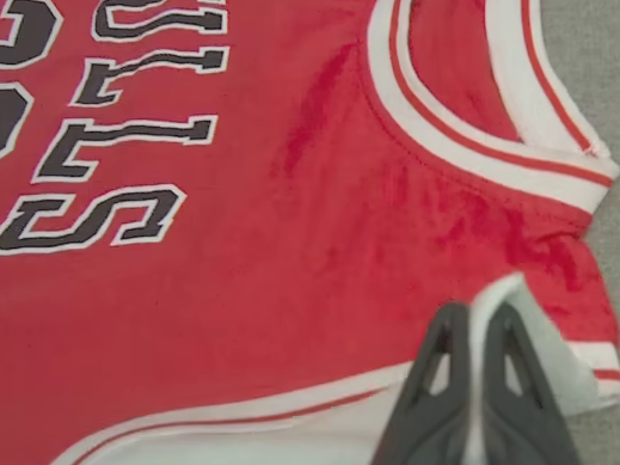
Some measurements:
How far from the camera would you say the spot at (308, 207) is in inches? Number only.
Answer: 8.4
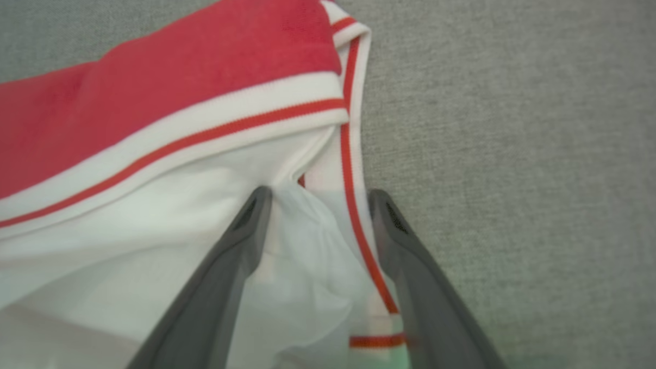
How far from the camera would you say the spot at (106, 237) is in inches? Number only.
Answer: 4.0
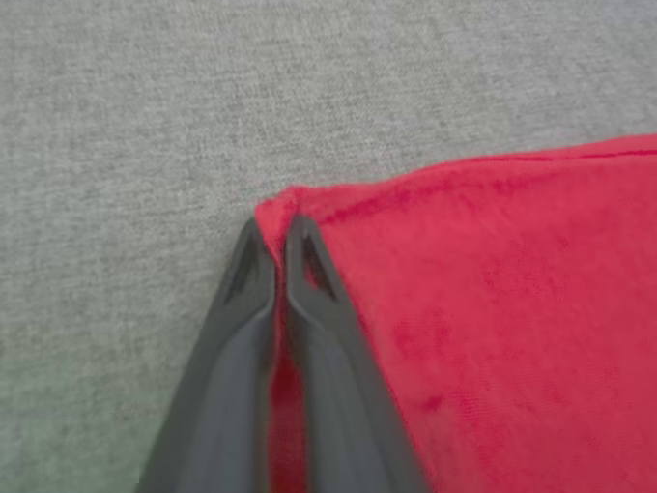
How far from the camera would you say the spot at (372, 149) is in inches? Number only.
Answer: 4.6
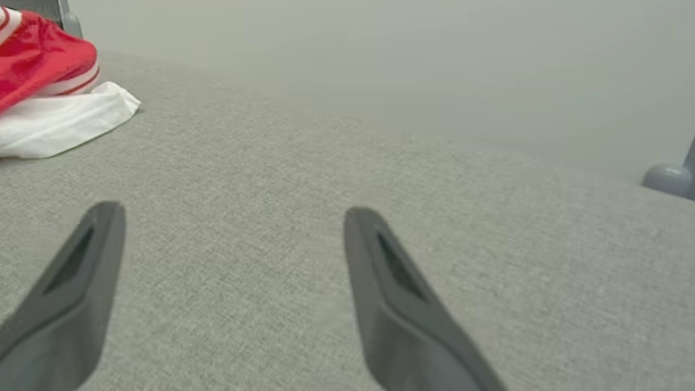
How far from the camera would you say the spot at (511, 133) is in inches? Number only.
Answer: 27.4
